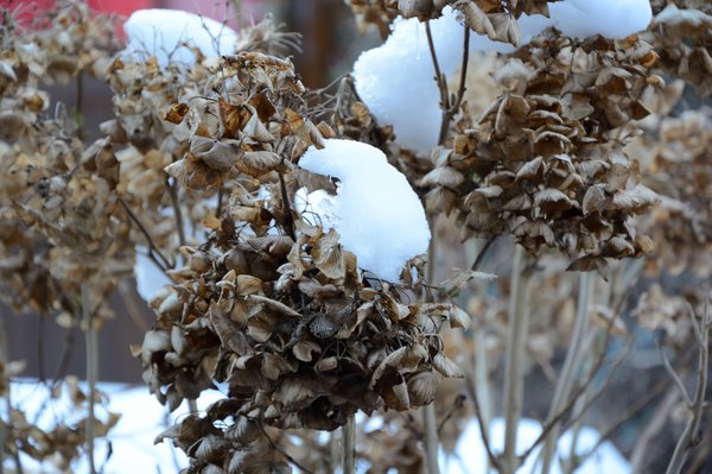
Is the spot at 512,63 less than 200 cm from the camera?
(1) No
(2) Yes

(2)

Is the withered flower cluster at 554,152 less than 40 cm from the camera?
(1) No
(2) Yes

(1)

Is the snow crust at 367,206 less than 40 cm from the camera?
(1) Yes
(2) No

(2)

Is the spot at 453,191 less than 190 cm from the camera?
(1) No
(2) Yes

(2)

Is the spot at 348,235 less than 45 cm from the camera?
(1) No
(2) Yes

(1)

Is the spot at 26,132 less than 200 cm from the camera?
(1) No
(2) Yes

(2)

